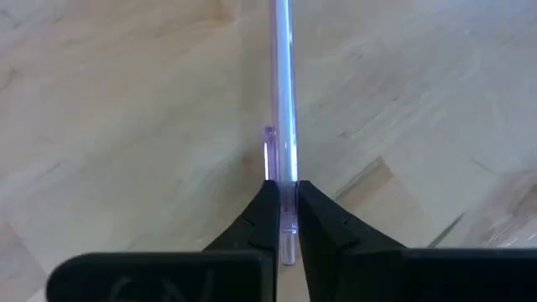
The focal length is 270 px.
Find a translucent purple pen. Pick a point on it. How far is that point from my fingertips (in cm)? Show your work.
Where the fingertips would meet: at (293, 196), depth ~ 10.9 cm
Translucent purple pen: at (280, 132), depth ~ 10.4 cm
Ahead = object depth - fingertip depth = 10.4 - 10.9 = -0.5 cm
Right of the fingertips ~ -0.5 cm
Down from the fingertips ~ -2.5 cm
Straight-line distance = sqrt(ahead**2 + right**2 + down**2) = sqrt((-0.5)**2 + (-0.5)**2 + (-2.5)**2) = 2.6 cm
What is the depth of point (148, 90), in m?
0.103
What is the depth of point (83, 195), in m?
0.098
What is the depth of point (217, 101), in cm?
10.5
